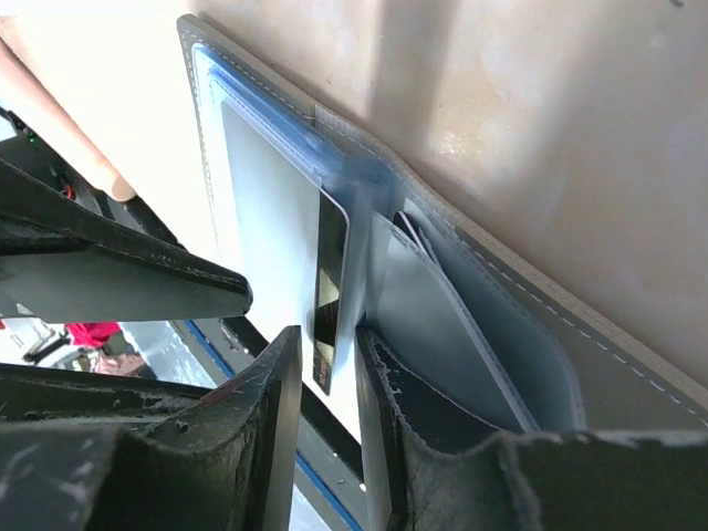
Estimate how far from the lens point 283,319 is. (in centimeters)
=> 16.7 centimeters
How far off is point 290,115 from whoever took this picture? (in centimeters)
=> 11.3 centimeters
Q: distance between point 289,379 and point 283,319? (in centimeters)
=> 4.8 centimeters
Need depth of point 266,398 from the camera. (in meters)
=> 0.088 meters
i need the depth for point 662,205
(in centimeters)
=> 6.6 centimeters
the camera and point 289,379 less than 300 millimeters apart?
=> yes
